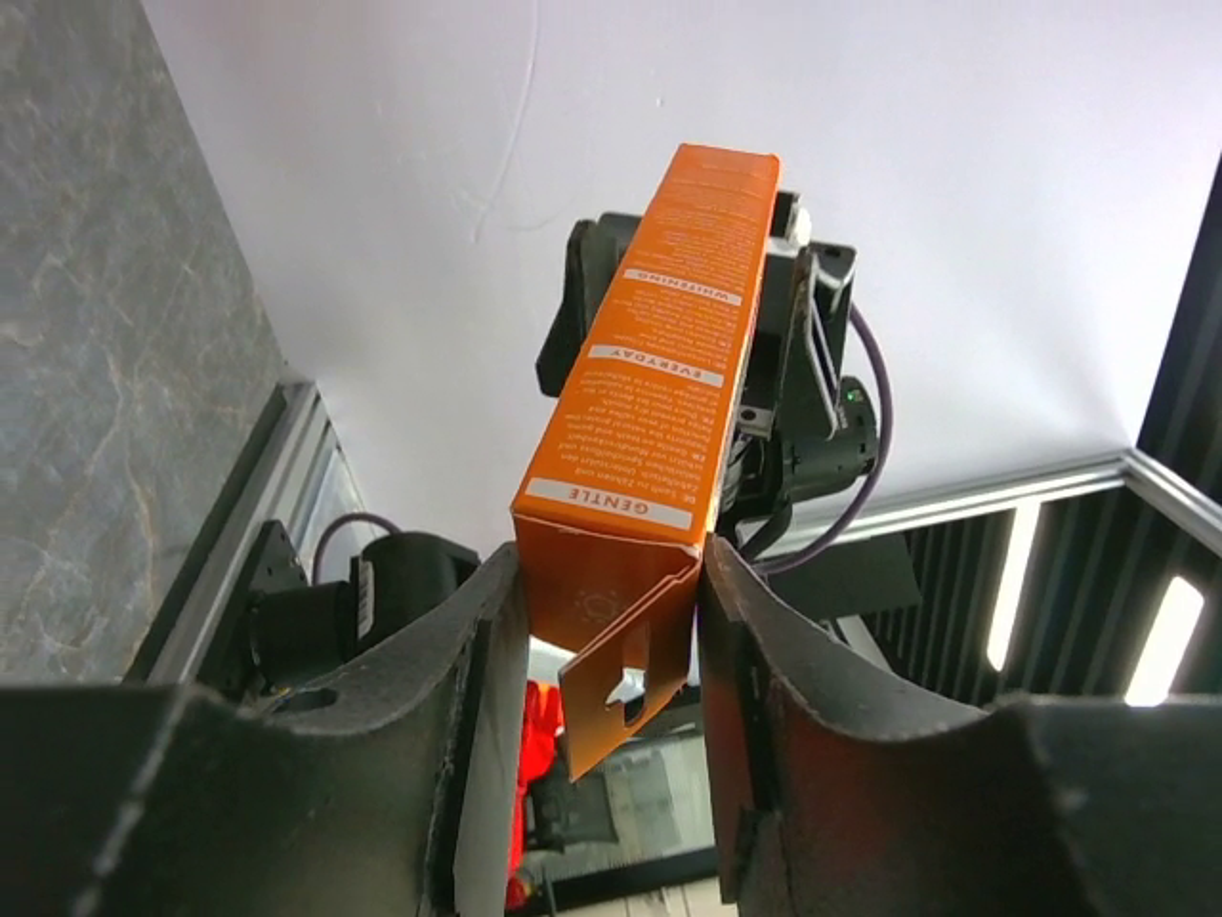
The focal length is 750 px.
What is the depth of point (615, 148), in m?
0.648
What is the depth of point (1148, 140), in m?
0.715
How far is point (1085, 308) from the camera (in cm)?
80.9
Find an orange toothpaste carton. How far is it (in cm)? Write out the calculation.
Position in the image: (621, 486)
Endpoints: (542, 442), (720, 476)
Size in pixels = √((720 - 542)² + (476 - 442)²) = 181 px
Physical size ≈ 3.2 cm
Depth = focal length · physical size / size in pixels = 750 · 3.2 / 181 = 13.3 cm
